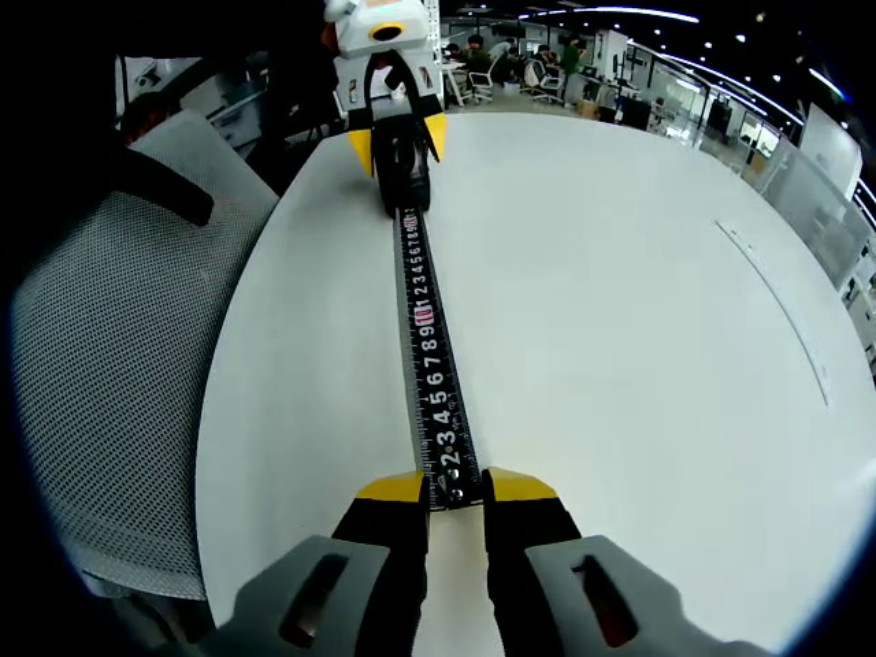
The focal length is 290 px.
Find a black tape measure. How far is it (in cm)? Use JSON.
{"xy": [448, 461], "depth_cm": 12.0}
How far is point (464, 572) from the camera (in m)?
0.099
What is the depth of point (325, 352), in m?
0.169
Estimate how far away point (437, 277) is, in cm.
18.6
